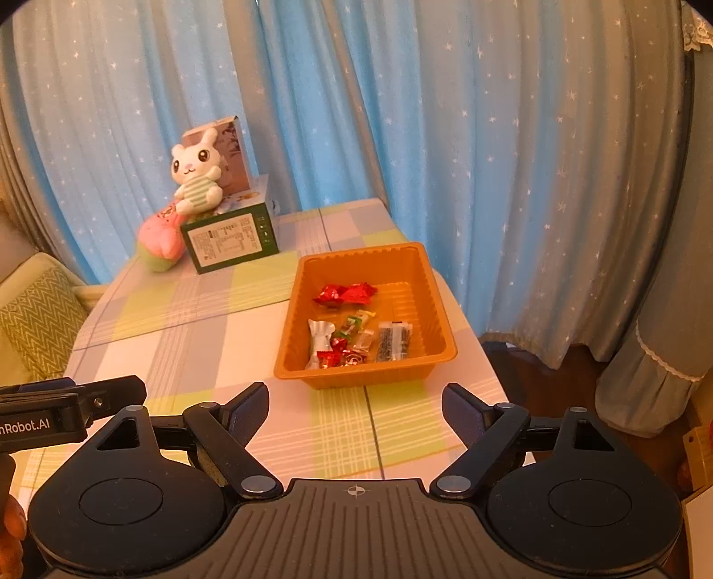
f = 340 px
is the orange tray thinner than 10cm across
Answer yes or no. No.
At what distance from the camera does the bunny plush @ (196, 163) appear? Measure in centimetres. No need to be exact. 61cm.
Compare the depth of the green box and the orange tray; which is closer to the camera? The orange tray.
